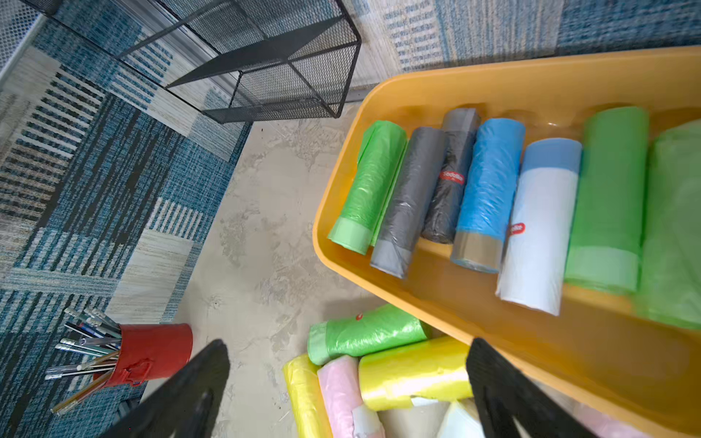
please estimate depth for point column 208, row 174
Measure in m. Leave out the unit. 0.629
Check whether the distance from the camera to point column 354, row 398 exceeds 0.12 m. Write 1 for yes and 0 for no. 1
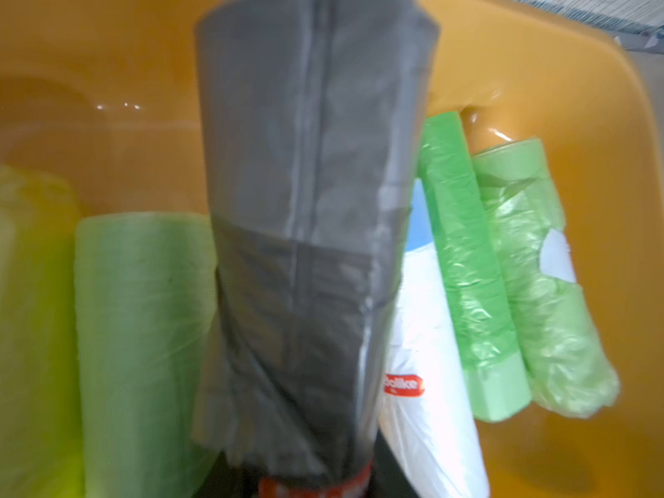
please estimate depth for point column 96, row 219
Measure in m. Leave out the unit. 0.074
Check whether the distance from the camera to point column 139, row 349 exceeds 0.1 m. Write 1 for yes and 0 for no. 0
